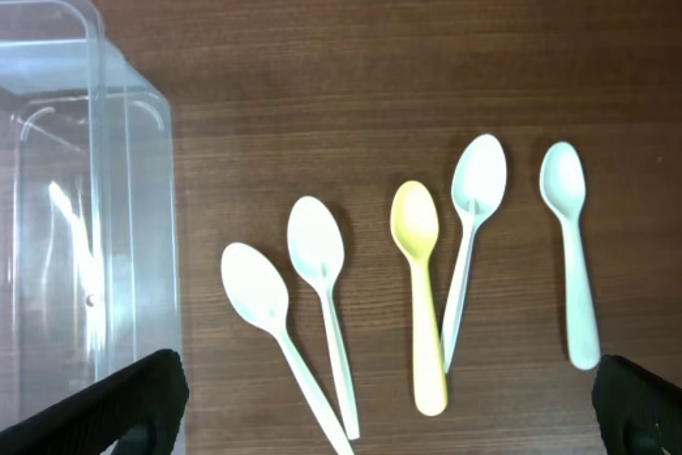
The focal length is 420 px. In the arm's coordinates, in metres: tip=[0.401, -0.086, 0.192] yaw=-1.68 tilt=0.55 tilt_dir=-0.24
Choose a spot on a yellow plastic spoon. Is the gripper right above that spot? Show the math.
Yellow plastic spoon: at (414, 219)
Where the gripper would land: (367, 302)
Error right in the picture ~ 0.031 m
Error up in the picture ~ 0.058 m
Picture right, in the arm's axes = (cos(yaw), sin(yaw)) = (cos(-1.68), sin(-1.68)) = (-0.109, -0.994)
Picture up, in the arm's axes = (-sin(yaw), cos(yaw)) = (0.994, -0.109)
Move = error right * picture right + error up * picture up = 0.031 * (-0.109, -0.994) + 0.058 * (0.994, -0.109) = (0.054, -0.037) m
Target = tip + move = (0.401, -0.086) + (0.054, -0.037) = (0.455, -0.123) m
Distance to move = sqrt(0.054**2 + (-0.037)**2) = 0.065 m
Lined up (within 0.02 m)? 0.065 >= 0.02, so no
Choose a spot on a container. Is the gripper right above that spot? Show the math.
Container: at (77, 313)
Where the gripper would land: (367, 302)
Error right in the picture ~ -0.198 m
Error up in the picture ~ -0.009 m
Picture right, in the arm's axes = (cos(yaw), sin(yaw)) = (cos(-1.68), sin(-1.68)) = (-0.109, -0.994)
Picture up, in the arm's axes = (-sin(yaw), cos(yaw)) = (0.994, -0.109)
Move = error right * picture right + error up * picture up = -0.198 * (-0.109, -0.994) + (-0.009) * (0.994, -0.109) = (0.013, 0.198) m
Target = tip + move = (0.401, -0.086) + (0.013, 0.198) = (0.414, 0.112) m
Distance to move = sqrt(0.013**2 + 0.198**2) = 0.198 m
Lined up (within 0.02 m)? 0.198 >= 0.02, so no
